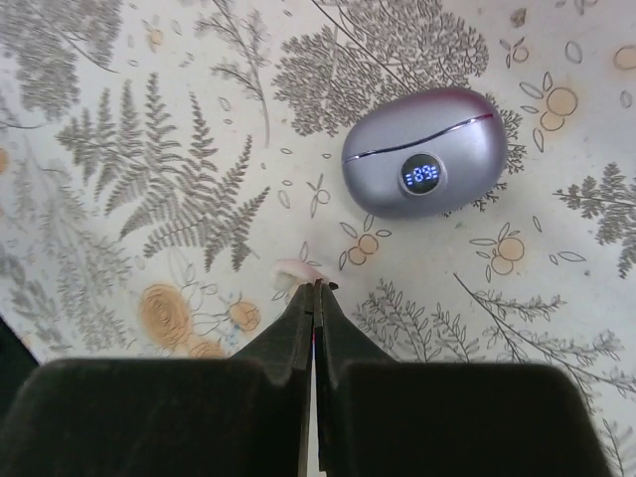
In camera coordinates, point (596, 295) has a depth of 15.2cm.
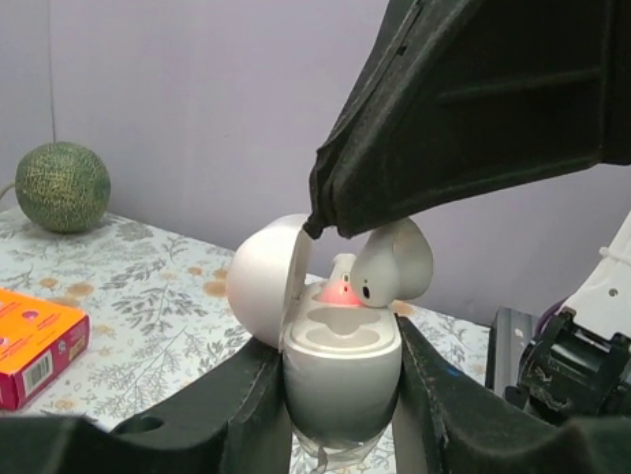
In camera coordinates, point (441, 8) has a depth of 11.5cm.
